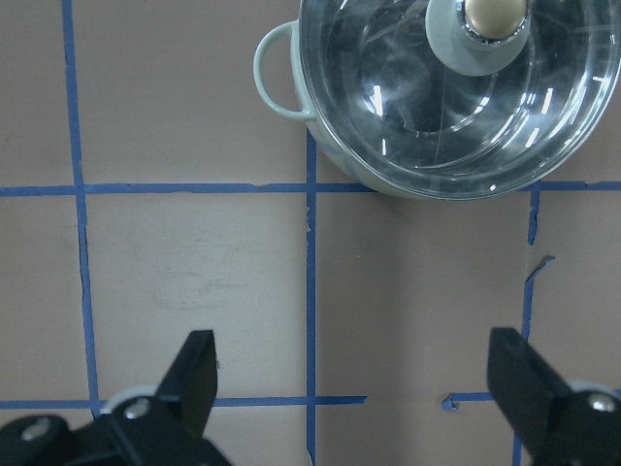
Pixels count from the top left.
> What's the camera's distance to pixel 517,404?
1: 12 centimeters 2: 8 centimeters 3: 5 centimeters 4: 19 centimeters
1
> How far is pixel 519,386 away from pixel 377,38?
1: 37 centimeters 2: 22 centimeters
1
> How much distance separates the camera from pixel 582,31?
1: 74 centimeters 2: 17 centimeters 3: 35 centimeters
3
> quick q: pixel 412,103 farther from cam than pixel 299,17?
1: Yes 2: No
1
